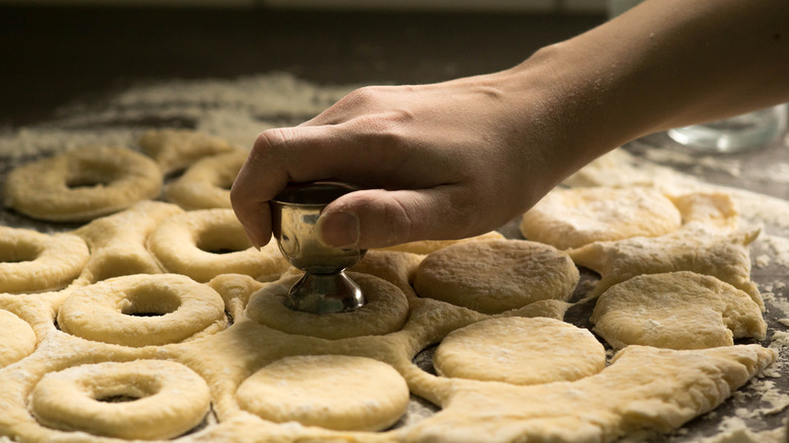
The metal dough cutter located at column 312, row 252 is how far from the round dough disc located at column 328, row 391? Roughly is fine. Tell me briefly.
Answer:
Close to 7cm.
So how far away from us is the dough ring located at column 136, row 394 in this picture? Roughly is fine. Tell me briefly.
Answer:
Roughly 54cm.
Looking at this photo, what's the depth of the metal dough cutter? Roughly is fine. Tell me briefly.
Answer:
Approximately 57cm.
